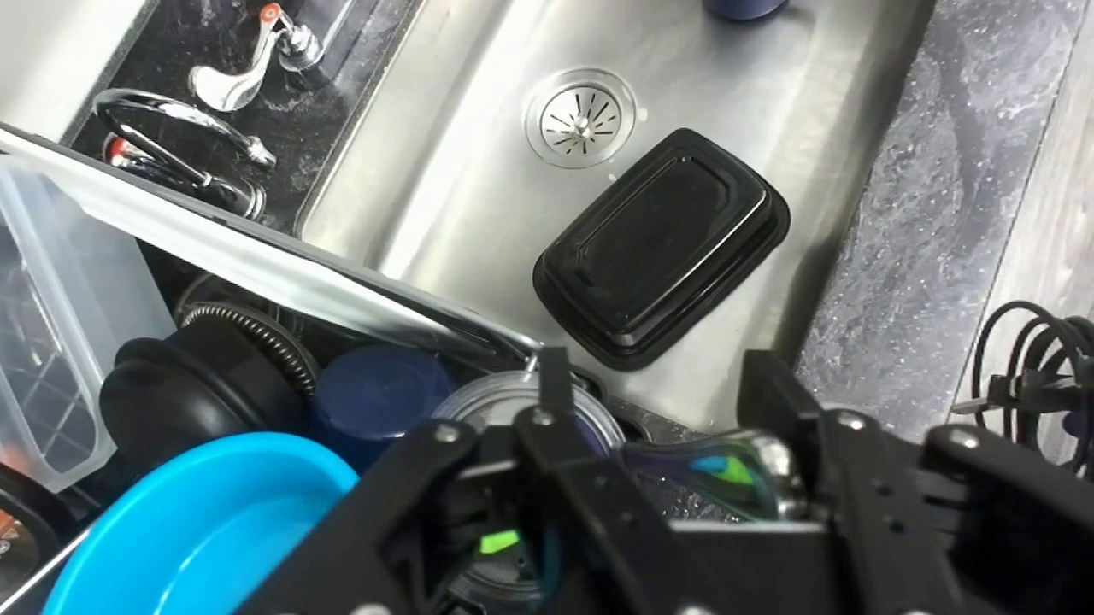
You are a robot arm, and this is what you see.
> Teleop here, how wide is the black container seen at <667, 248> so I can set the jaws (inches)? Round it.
It measures about 6 in.
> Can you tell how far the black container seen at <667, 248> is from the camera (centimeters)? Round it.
57 cm, roughly.
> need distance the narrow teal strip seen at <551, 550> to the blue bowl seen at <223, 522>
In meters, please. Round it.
approx 0.19 m
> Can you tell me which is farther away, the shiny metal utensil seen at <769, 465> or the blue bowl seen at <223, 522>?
I'd go with the blue bowl.
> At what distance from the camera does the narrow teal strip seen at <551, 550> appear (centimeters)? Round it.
11 cm or so.
